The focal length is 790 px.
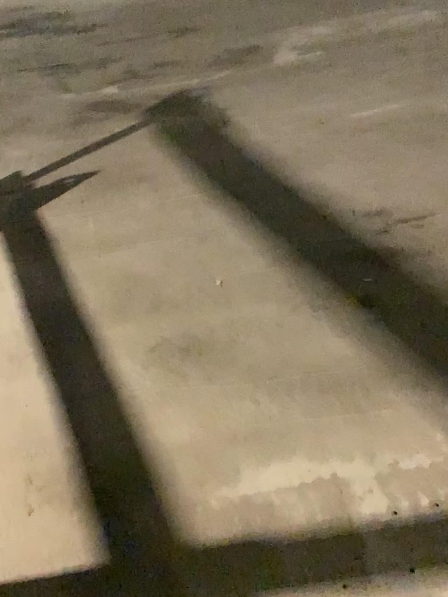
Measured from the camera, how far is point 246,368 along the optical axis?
3.29m

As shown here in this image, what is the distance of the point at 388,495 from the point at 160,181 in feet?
8.86

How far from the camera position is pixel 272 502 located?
2.70m

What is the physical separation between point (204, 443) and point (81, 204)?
214 cm

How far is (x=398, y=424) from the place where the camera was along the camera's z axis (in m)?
2.92

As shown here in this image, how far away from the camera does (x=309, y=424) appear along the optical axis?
2.99m

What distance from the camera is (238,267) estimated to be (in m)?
3.92

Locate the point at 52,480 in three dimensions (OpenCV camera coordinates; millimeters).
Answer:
(-627, 664, 2918)

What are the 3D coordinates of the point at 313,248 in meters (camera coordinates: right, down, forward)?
(0.45, -0.25, 3.98)

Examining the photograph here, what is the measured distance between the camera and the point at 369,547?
97.8 inches

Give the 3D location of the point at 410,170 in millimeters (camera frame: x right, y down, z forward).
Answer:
(1079, -740, 4536)

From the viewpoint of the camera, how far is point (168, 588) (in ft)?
8.12

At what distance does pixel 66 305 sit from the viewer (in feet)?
12.5

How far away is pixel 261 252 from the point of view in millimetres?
4006
